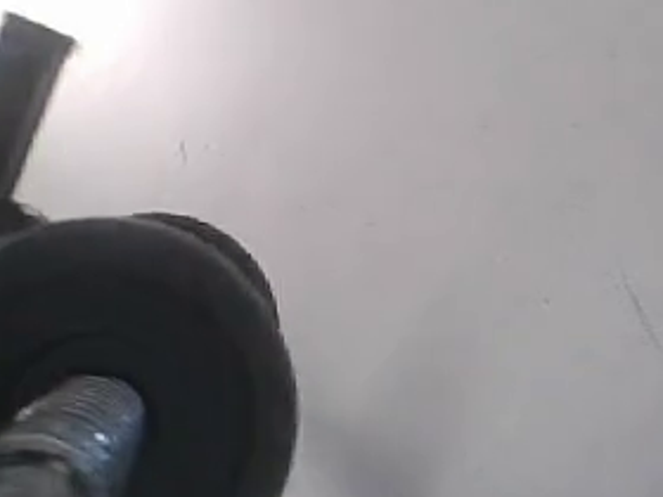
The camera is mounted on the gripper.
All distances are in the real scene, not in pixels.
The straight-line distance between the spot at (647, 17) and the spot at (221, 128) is 20.7 cm.
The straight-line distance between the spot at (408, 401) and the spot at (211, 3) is 25.9 cm.
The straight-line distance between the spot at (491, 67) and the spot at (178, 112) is 17.3 cm.
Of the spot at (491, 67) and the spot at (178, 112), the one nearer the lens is the spot at (491, 67).
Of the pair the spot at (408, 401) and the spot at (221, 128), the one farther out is the spot at (221, 128).
